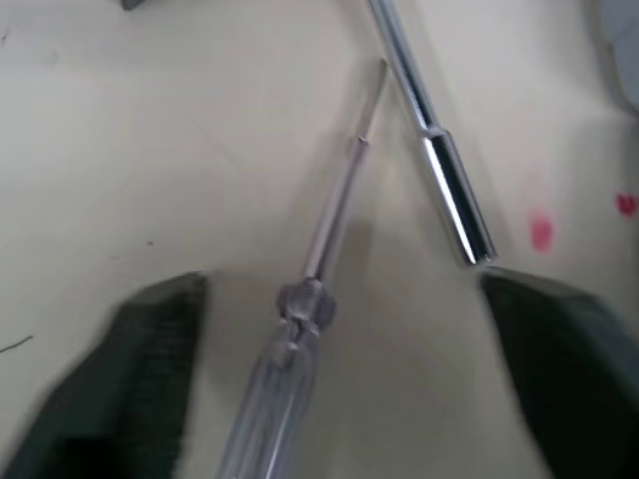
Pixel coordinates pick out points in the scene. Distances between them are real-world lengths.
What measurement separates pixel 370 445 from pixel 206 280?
0.156 ft

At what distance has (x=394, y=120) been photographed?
0.388 feet

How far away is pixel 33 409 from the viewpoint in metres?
0.09

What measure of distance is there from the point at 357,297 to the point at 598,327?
0.154 feet

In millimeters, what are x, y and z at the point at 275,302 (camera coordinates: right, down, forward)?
(-9, 13, 101)

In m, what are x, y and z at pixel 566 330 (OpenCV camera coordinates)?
(0.037, 0.013, 0.072)

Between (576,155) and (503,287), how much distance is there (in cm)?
4.6

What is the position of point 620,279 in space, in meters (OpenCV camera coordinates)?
(0.070, 0.009, 0.114)

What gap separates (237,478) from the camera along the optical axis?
0.296 ft

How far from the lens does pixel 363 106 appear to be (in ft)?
0.39

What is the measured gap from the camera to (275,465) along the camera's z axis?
92mm

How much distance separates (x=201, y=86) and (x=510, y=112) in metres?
0.08

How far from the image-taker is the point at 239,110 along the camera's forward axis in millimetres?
113

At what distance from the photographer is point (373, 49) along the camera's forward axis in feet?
0.40

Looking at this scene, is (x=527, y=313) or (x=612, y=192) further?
(x=612, y=192)

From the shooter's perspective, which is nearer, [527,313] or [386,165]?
[527,313]

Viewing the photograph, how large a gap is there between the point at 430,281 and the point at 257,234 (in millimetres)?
40

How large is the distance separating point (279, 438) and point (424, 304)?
4.2 cm

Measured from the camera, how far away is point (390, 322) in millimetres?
104

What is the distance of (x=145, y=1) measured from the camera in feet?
0.38
